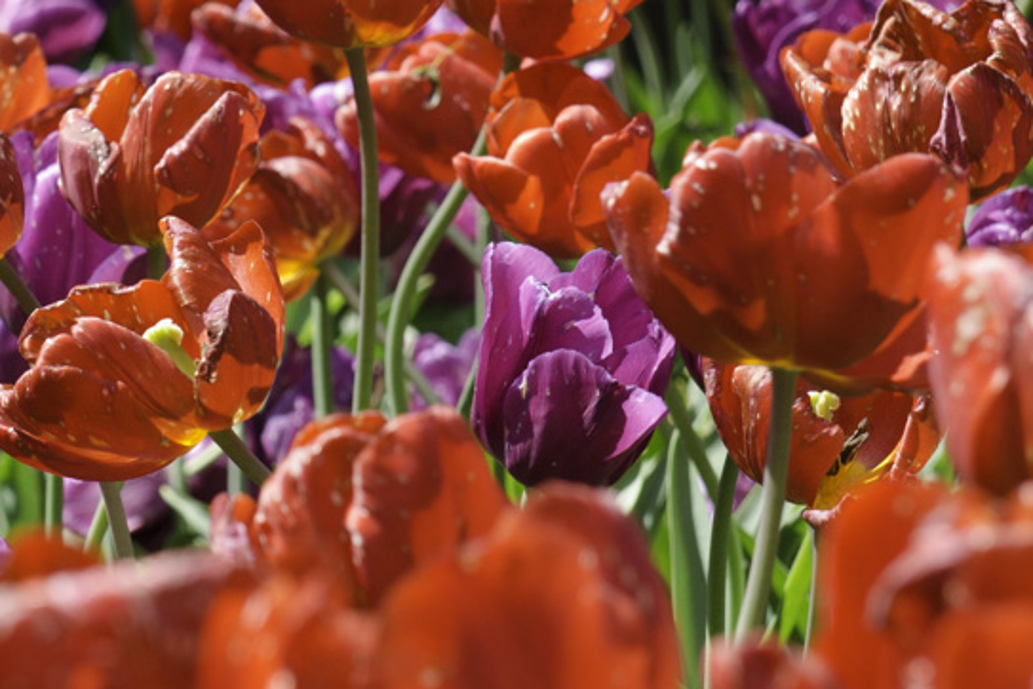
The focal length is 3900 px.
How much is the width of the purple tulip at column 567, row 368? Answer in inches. 2.3 inches
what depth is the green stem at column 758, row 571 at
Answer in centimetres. 82.8 centimetres
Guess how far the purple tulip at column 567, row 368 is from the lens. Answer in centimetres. 95.1 centimetres
